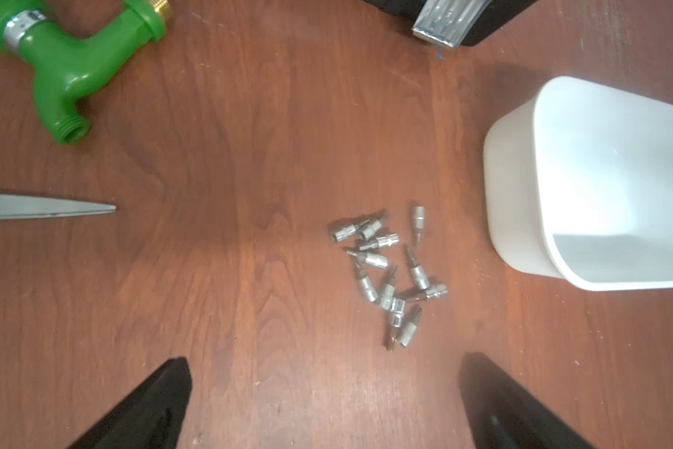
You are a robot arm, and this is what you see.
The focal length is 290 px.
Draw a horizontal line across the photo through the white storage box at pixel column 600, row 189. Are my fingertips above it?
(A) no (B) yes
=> (A)
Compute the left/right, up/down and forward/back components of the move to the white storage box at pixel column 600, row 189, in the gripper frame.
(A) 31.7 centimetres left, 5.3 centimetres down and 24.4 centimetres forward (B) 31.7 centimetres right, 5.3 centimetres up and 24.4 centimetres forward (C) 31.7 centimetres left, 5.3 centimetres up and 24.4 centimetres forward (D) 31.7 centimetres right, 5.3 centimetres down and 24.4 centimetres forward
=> (D)
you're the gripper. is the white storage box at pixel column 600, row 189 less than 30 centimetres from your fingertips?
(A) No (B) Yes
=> (A)
